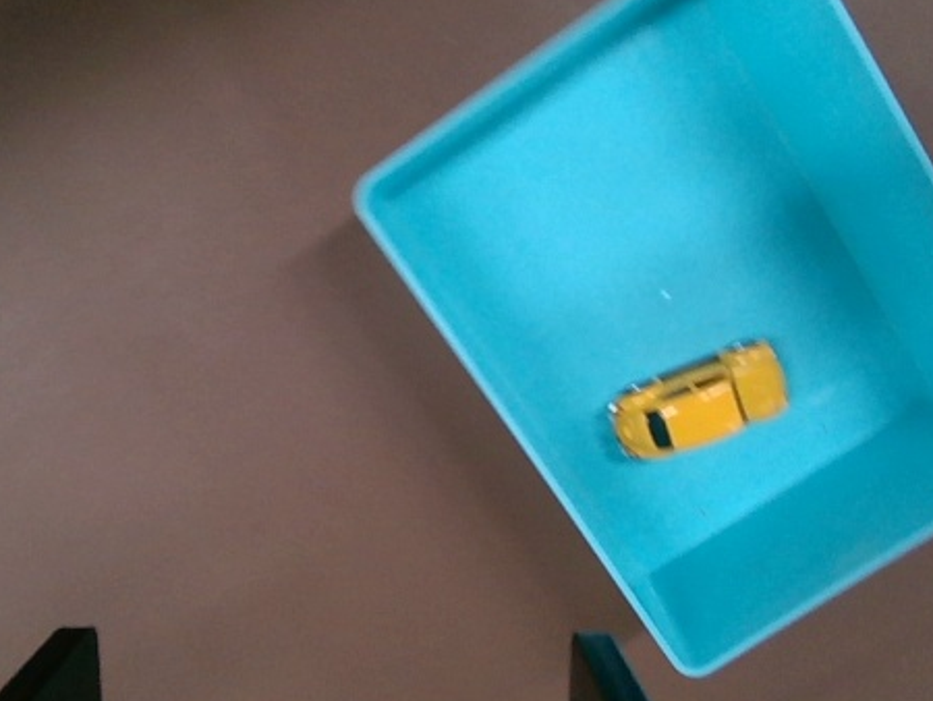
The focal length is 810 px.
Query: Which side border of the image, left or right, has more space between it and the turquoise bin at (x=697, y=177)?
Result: left
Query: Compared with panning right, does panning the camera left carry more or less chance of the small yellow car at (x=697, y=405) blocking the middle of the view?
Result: less
